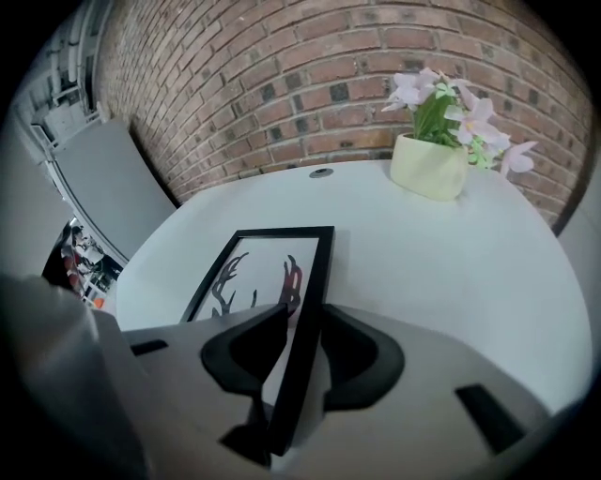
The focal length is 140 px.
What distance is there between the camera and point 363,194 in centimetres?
21.7

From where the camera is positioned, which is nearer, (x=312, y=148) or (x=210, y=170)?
(x=312, y=148)

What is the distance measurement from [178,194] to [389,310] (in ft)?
4.156

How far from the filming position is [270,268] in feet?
0.531

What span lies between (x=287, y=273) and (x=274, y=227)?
0.092 metres

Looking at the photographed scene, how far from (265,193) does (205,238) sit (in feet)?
0.564

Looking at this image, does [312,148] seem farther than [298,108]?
Yes

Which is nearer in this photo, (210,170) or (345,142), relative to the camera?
(345,142)

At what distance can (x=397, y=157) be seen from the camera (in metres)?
0.186

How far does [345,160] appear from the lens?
358 mm

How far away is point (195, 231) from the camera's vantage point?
0.306m

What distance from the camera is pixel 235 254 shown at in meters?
0.194

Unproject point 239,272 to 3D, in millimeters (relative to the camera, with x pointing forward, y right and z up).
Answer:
(169, -84, -47)

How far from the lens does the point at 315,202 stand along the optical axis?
237 millimetres

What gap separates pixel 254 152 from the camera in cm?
42.2

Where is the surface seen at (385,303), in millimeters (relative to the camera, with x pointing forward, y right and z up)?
(104, 68, -57)

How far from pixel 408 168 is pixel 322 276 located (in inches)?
7.90

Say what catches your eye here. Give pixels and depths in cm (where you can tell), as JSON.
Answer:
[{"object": "brick wall", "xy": [310, 85]}, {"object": "small round grommet", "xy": [321, 173], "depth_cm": 32.0}]
